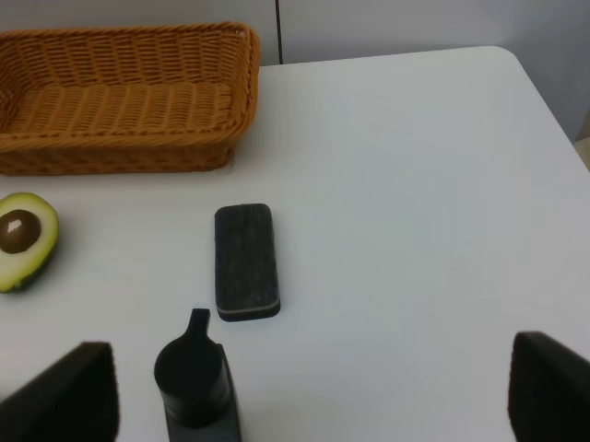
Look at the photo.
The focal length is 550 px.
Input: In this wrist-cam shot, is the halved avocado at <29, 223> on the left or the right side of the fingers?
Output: left
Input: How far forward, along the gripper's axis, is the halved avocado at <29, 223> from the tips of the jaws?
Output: 31.3 centimetres
